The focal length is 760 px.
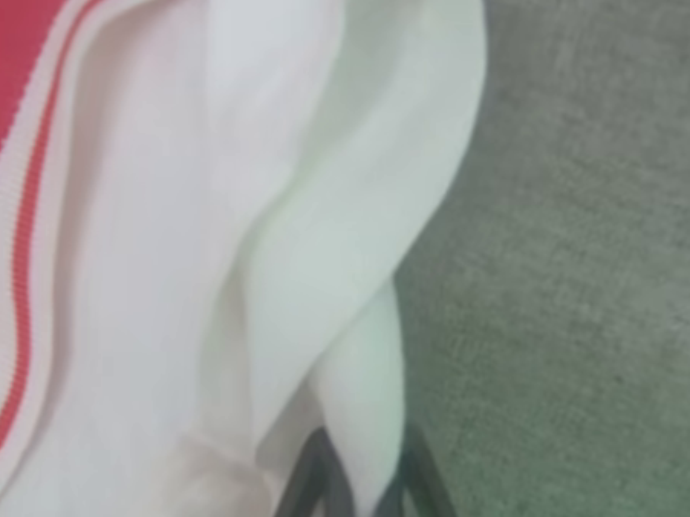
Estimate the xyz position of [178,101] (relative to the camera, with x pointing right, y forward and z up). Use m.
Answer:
(-0.026, 0.118, 0.024)

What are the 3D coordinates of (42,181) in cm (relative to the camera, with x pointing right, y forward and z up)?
(-4.8, 12.1, 1.2)

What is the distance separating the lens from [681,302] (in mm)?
114

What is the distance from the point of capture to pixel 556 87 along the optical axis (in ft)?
0.39

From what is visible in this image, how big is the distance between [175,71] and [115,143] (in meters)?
0.01

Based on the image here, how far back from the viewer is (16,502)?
11.7 centimetres

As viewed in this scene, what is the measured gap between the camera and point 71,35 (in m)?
0.12

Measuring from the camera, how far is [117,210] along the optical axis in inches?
4.67

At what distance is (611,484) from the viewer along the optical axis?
114 millimetres

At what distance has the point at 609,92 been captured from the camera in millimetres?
118

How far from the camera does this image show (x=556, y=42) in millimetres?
121

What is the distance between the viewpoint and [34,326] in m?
0.12

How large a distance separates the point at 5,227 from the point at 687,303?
0.11 metres

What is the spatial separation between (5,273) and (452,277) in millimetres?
71

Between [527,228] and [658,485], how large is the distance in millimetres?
44

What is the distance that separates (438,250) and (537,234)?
0.01m

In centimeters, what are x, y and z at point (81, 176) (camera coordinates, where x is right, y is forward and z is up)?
(-4.1, 12.0, 1.3)
